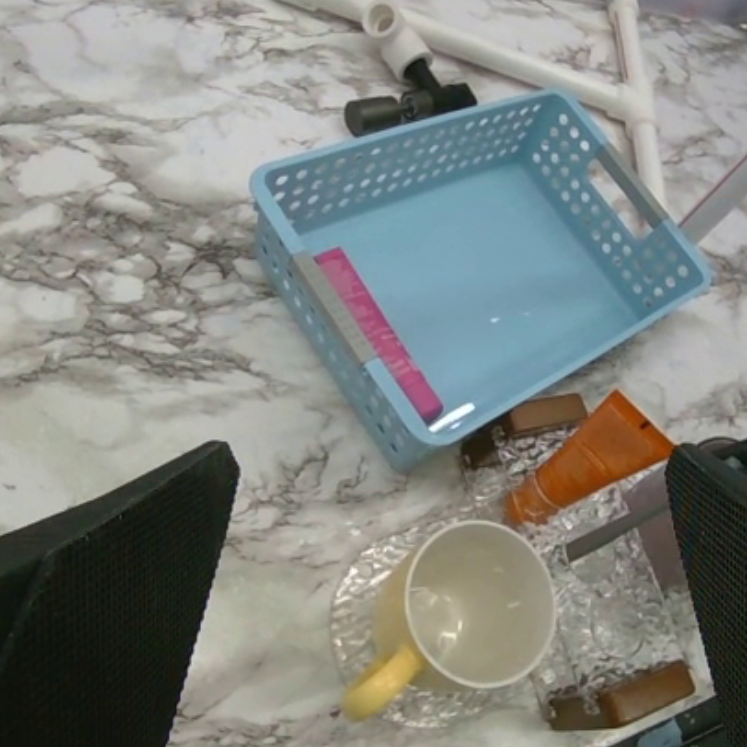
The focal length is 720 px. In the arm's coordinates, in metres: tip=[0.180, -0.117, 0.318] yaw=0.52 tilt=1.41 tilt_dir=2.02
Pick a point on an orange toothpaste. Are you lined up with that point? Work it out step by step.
Orange toothpaste: pixel (617, 442)
Spot straight below the gripper: (258, 662)
Error right in the image ≈ 0.153 m
Error up in the image ≈ 0.100 m
Image right, in the arm's axes = (cos(yaw), sin(yaw)) = (cos(0.52), sin(0.52)) = (0.868, 0.497)
Image up, in the arm's axes = (-sin(yaw), cos(yaw)) = (-0.497, 0.868)
Move = error right × image right + error up × image up = 0.153 × (0.868, 0.497) + 0.100 × (-0.497, 0.868) = (0.083, 0.163) m
Goal = tip + move = (0.180, -0.117) + (0.083, 0.163) = (0.263, 0.046) m
Distance to move = √(0.083² + 0.163²) = 0.183 m
Lined up (within 0.02 m)? 0.183 ≥ 0.02, so no
